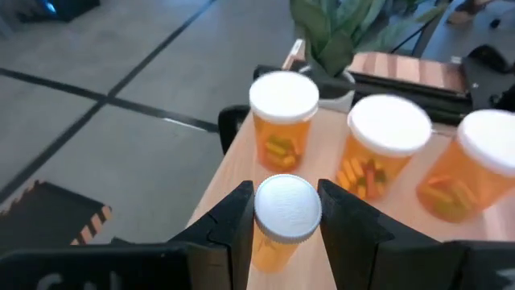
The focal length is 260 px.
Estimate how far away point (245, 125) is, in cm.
23.8
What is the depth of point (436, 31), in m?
2.260
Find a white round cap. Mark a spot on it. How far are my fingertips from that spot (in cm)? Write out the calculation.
Where the fingertips would meet: pixel (284, 193), depth ≈ 11.0 cm
White round cap: pixel (389, 122), depth ≈ 14.8 cm
Forward = object depth - fingertip depth = 14.8 - 11.0 = 3.8 cm
Right of the fingertips ≈ 6.4 cm
Down from the fingertips ≈ -3.4 cm
Total distance = √(forward² + right² + down²) = √(3.8² + 6.4² + (-3.4)²) = 8.2 cm
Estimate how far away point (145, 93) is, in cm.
183.7
